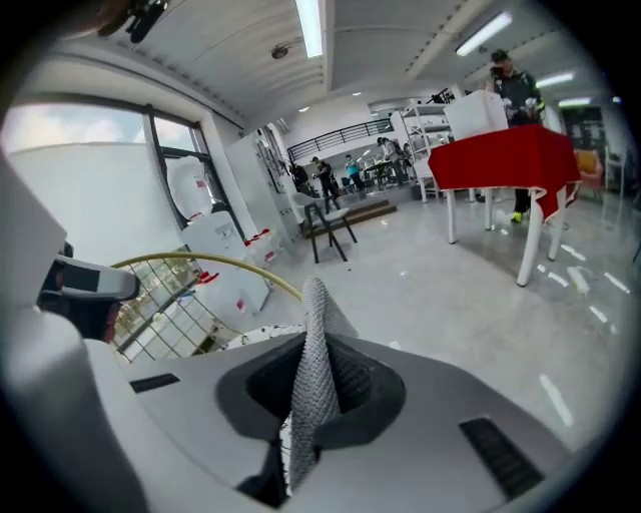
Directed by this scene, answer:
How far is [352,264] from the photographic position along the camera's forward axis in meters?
1.374

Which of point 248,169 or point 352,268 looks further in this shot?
point 248,169

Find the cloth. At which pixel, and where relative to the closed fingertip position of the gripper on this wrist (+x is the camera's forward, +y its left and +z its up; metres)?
[312, 377], offset (-0.035, -0.004, -0.013)

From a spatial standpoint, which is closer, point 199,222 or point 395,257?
point 199,222

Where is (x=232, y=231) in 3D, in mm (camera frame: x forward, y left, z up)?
(1092, 666, 215)

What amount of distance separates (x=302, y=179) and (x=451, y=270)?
3459 mm

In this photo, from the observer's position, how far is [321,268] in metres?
1.520

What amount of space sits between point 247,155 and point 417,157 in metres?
3.331

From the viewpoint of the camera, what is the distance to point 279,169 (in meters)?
2.587

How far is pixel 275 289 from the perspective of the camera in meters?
1.432

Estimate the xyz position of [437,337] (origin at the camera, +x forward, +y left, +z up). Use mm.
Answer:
(518, -523, -341)

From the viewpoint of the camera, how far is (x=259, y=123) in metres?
2.442

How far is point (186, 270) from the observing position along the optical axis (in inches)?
49.10

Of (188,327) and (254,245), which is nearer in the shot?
(188,327)

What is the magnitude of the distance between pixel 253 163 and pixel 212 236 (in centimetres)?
143.7

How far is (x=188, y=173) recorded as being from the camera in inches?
30.99

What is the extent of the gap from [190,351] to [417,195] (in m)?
4.216

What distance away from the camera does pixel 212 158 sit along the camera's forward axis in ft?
5.654
